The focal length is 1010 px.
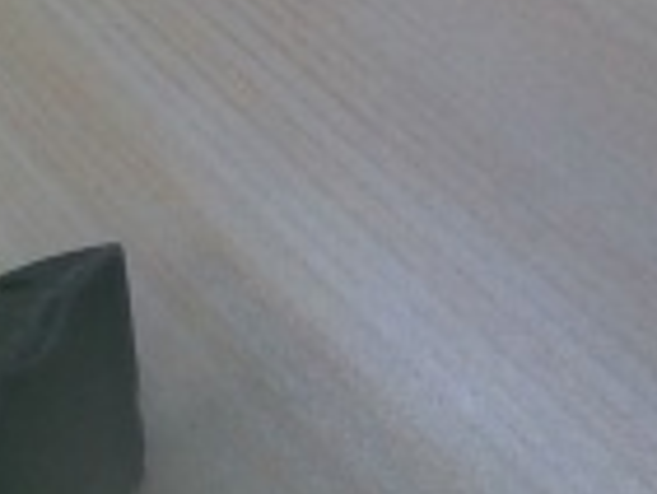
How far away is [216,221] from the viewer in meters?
0.120

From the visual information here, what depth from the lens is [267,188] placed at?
0.121 metres

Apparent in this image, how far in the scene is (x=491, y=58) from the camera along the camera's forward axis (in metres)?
0.128

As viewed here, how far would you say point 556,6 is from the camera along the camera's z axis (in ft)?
0.429

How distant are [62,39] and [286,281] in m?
0.045

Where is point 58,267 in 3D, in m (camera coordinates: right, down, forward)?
(-0.022, 0.002, 0.088)

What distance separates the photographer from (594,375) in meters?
0.107

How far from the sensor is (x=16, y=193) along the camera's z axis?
12.4 cm

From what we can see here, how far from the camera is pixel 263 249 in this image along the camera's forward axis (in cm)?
11.8

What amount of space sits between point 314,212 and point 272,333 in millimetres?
16

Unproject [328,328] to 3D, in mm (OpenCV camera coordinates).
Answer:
(0, 9, 113)

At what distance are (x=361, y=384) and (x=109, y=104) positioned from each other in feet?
0.158

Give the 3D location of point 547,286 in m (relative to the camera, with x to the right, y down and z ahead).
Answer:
(0.025, 0.005, 0.113)

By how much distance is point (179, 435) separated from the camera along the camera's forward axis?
0.357 ft

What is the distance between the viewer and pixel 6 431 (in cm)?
7.4

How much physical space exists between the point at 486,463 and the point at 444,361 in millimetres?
12
